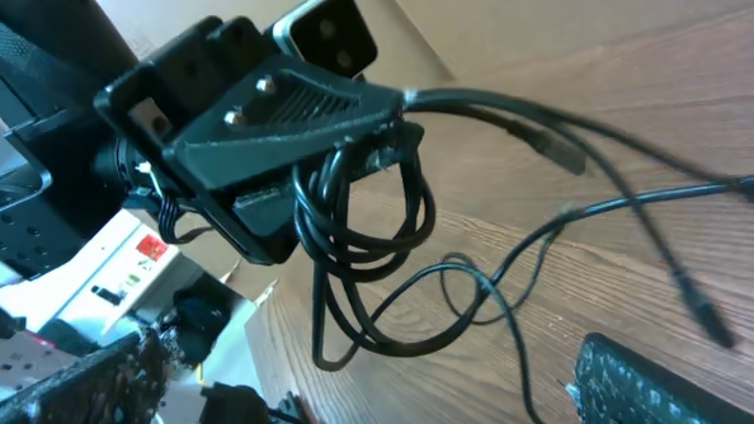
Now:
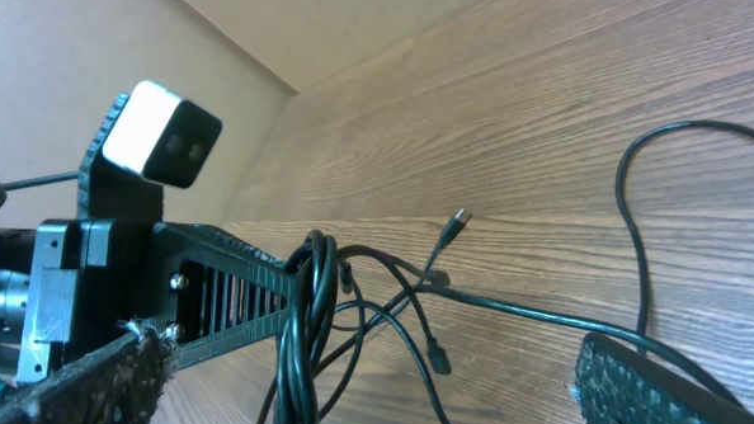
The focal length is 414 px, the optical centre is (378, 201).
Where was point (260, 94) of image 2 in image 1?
[418, 73]
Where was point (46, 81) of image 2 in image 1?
hidden
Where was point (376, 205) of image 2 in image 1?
[526, 215]
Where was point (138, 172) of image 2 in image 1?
moved
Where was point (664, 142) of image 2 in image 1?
out of view
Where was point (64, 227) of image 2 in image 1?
moved
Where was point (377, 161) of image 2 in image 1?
[535, 171]
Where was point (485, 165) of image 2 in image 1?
[674, 209]
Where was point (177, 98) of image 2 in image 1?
moved
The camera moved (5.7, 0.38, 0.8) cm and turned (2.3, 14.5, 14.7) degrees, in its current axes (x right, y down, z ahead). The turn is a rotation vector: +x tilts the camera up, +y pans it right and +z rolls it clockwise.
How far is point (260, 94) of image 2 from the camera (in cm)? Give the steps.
In image 1: (418, 73)
Lens distortion: small
Corrected for the turn = (418, 73) rotated by (-2.3, -14.5, -14.7) degrees = (282, 96)
Shift in x = 282 - 260 = 22 px
Pixels from centre = 282 - 378 = -96 px
Depth = (focal length × move right - pixels from centre × move ahead) / shift = (414 × 5.7 - (-96) × 0.8) / 22 = (2359.8 - (-76.8)) / 22 = 2436.6 / 22 = 110.8 cm
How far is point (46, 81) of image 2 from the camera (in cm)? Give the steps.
In image 1: hidden, so can't triangulate
Estimated depth ≈ 81.7 cm
